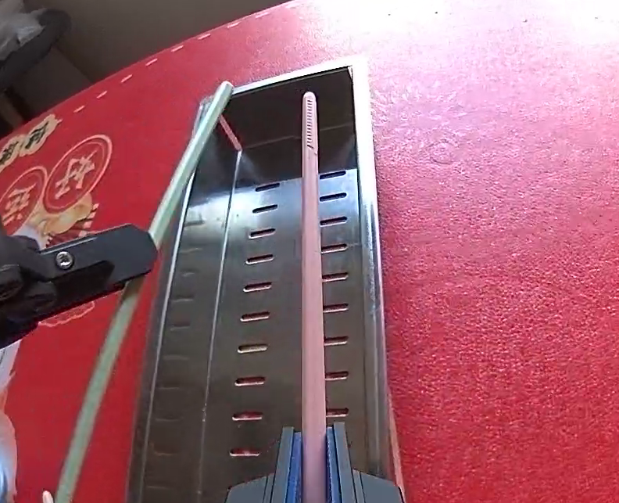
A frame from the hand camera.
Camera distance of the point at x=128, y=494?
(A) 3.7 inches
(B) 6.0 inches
B
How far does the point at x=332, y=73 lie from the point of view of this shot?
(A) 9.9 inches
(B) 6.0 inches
A
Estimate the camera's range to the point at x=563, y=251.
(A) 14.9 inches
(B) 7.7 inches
B
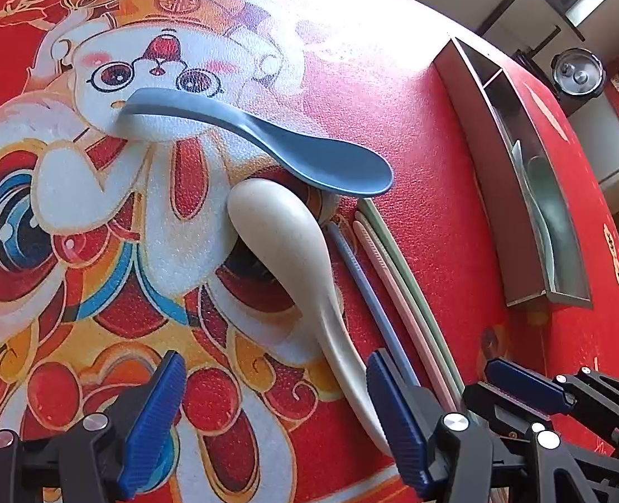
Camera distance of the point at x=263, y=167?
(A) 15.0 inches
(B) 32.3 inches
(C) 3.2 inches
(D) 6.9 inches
D
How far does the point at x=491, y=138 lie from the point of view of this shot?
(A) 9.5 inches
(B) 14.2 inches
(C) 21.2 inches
A
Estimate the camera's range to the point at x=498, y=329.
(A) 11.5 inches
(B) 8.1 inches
B
